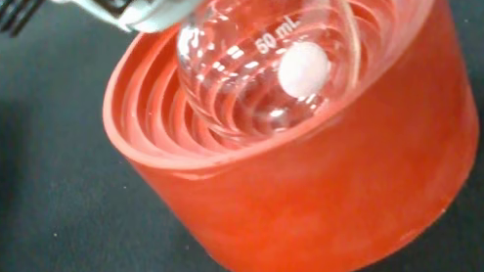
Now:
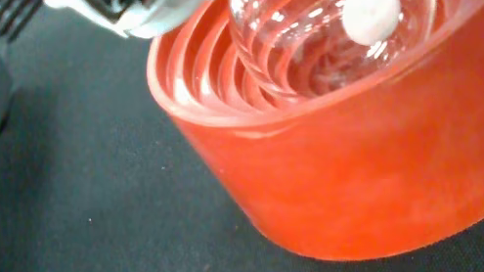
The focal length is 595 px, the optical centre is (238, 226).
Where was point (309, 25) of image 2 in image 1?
[246, 76]
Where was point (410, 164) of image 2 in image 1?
[327, 205]
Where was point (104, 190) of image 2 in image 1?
[70, 206]
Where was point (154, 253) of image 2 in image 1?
[112, 270]
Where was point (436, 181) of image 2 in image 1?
[352, 219]
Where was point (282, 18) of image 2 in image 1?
[222, 67]
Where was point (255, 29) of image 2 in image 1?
[199, 77]
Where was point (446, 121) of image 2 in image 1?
[356, 170]
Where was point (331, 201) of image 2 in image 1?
[262, 234]
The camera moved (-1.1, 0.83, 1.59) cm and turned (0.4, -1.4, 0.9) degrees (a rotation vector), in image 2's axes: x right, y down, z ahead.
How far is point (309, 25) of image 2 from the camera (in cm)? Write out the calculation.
Same point in image 1: (246, 76)
Lens distortion: small
With the camera's turn undone = (246, 76) rotated by (-0.4, 1.4, -0.9) degrees = (258, 80)
Parallax in y = 80 - 25 = 55 px
Pixels from centre = 80 - 226 = -146 px
Depth = (focal length × move down - pixels from centre × move ahead) / parallax = (595 × 0.83 - (-146) × 1.59) / 55 = (493.85 - (-232.14)) / 55 = 725.99 / 55 = 13.2 cm
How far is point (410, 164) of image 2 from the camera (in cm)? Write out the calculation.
Same point in image 1: (327, 205)
Lens distortion: small
With the camera's turn undone = (327, 205) rotated by (-0.4, 1.4, -0.9) degrees = (342, 208)
Parallax in x = 342 - 410 = -68 px
Pixels from centre = 342 - 238 = 104 px
Depth = (focal length × move right - pixels from centre × move ahead) / parallax = (595 × (-1.1) - 104 × 1.59) / (-68) = (-654.5 - 165.36) / (-68) = -819.86 / (-68) = 12.1 cm
